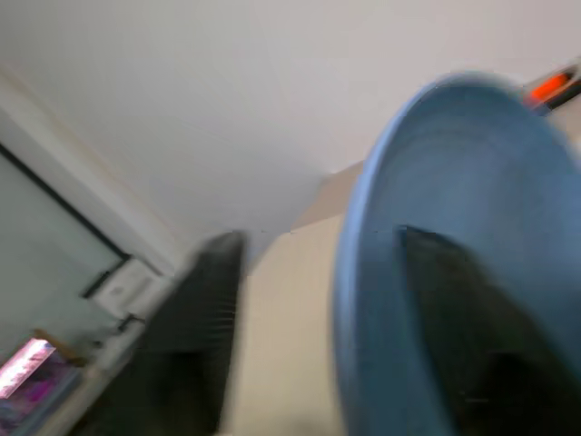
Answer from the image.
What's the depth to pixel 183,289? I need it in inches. 2.9 inches.
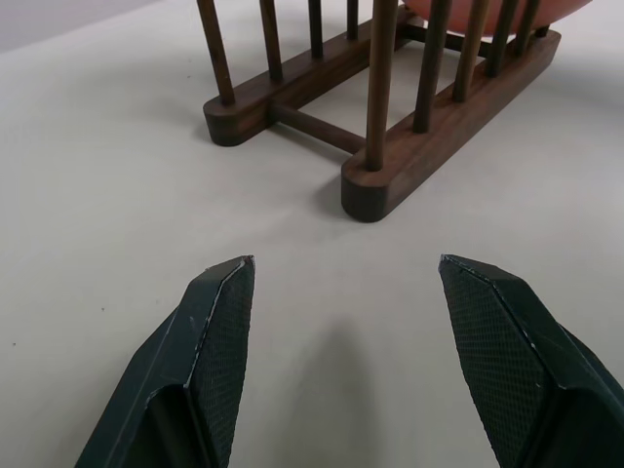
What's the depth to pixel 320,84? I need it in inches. 9.7 inches.
